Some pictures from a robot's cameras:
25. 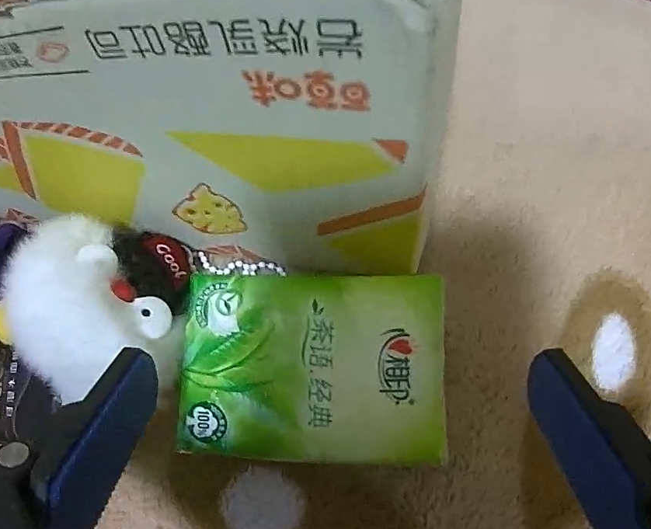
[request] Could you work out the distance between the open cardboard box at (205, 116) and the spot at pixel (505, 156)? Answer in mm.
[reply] 126 mm
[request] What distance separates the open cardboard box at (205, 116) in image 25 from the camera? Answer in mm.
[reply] 98 mm
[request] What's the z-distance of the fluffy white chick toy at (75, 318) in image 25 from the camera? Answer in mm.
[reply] 113 mm
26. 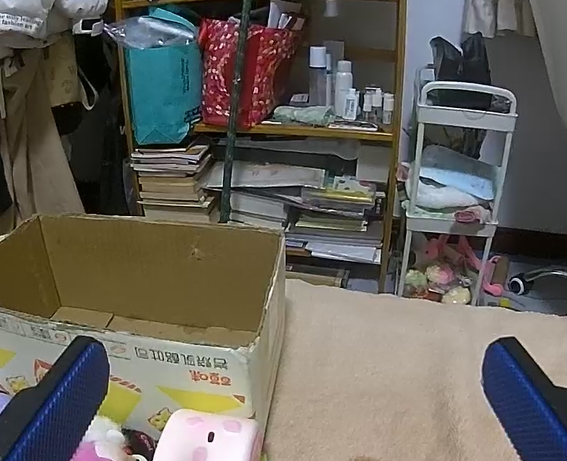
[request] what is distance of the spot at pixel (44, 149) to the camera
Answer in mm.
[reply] 1033 mm
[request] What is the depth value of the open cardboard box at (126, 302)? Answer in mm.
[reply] 409 mm
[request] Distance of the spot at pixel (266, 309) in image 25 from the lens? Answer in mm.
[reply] 130 mm
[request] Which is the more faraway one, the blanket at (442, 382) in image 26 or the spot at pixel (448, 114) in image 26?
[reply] The spot at pixel (448, 114) in image 26
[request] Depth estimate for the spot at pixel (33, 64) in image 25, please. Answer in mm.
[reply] 88 mm
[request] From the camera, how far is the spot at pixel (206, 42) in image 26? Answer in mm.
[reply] 956 mm
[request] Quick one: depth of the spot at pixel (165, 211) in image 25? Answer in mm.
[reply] 142 mm
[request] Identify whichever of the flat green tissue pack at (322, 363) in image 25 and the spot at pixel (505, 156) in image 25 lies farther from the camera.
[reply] The spot at pixel (505, 156) in image 25
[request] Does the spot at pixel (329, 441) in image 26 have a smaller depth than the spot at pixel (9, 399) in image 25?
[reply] No
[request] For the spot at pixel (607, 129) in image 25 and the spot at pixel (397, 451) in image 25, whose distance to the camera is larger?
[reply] The spot at pixel (607, 129) in image 25
